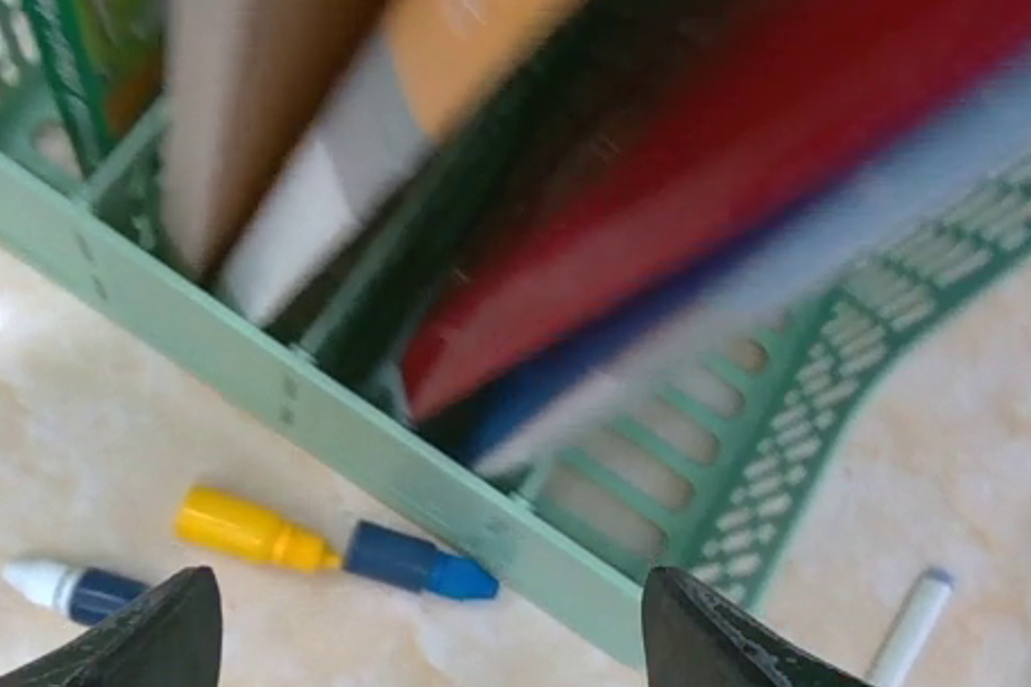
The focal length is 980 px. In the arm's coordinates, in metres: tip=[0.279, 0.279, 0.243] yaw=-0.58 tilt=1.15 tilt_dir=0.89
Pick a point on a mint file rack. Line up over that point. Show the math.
Mint file rack: pixel (728, 504)
Where the gripper would land: (314, 668)
Error right in the picture ≈ 0.157 m
Error up in the picture ≈ 0.062 m
Picture right, in the arm's axes = (cos(yaw), sin(yaw)) = (cos(-0.58), sin(-0.58)) = (0.836, -0.548)
Picture up, in the arm's axes = (-sin(yaw), cos(yaw)) = (0.548, 0.836)
Move = error right × picture right + error up × picture up = 0.157 × (0.836, -0.548) + 0.062 × (0.548, 0.836) = (0.165, -0.034) m
New position = tip + move = (0.279, 0.279) + (0.165, -0.034) = (0.444, 0.245) m
Distance to move = √(0.165² + (-0.034)²) = 0.168 m
Lined up before the move (within 0.02 m)? 0.168 ≥ 0.02, so no
